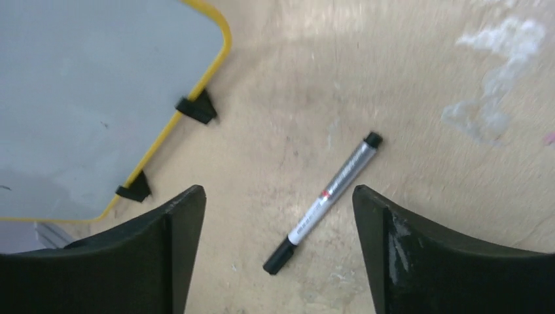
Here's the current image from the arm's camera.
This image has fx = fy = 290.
Input: camera distance: the surface at <345, 116> less than the surface at <268, 134>?
Output: Yes.
Input: Is the distance from the camera to the surface at <307, 102> greater than the distance to the surface at <535, 200>?
Output: Yes.
Input: How far from the camera would you say the surface at <485, 150> is (meters)? Roughly is fine. Tell me briefly.
Output: Looks like 0.14 meters.
Input: distance from camera to the surface at <174, 155> (meters)? Roughly is fine. Tell me briefly.
Output: Looks like 0.30 meters.
